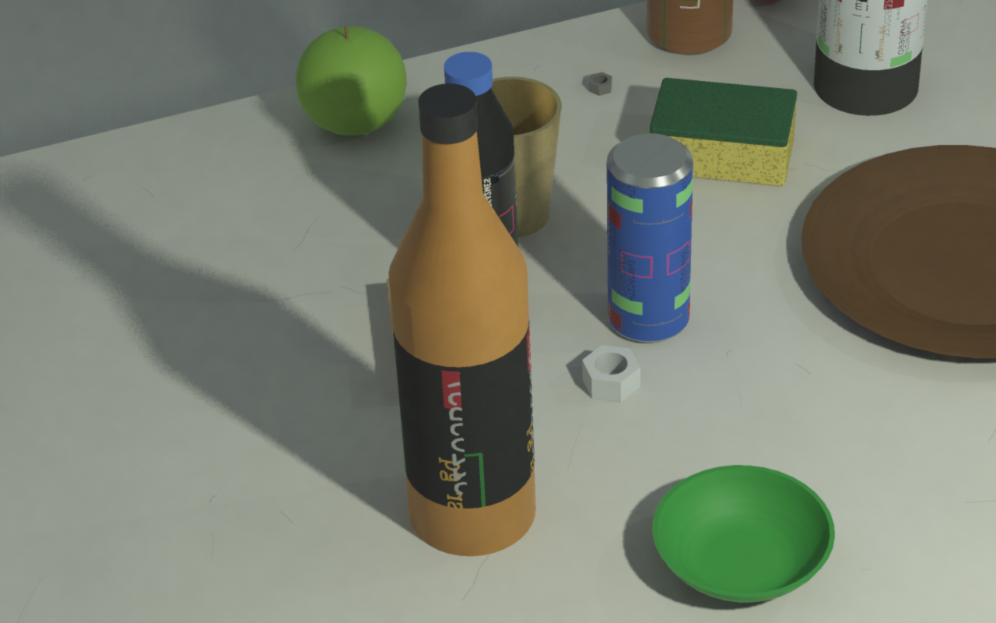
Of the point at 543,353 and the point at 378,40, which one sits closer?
the point at 543,353

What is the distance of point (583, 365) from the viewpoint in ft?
4.87

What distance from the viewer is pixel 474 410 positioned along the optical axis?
1309 mm

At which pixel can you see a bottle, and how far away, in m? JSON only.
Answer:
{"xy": [462, 347], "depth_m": 1.278}

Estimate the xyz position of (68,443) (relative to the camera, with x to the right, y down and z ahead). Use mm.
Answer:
(-267, 82, 1470)

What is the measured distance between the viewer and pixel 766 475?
4.562 feet

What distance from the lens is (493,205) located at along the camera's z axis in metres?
1.51

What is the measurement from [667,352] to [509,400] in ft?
0.73

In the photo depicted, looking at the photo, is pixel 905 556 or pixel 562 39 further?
pixel 562 39

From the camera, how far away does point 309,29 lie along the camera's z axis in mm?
3443

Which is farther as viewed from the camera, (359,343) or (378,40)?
(378,40)

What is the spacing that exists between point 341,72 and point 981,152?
44.7 cm

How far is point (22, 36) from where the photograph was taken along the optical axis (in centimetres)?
345.8

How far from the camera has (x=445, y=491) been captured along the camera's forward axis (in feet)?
4.44

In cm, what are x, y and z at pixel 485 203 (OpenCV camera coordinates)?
(-0.7, -5.7, 125.8)

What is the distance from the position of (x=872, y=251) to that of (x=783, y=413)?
16.6 cm

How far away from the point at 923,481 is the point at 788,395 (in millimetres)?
107

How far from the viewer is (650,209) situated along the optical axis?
1.44 m
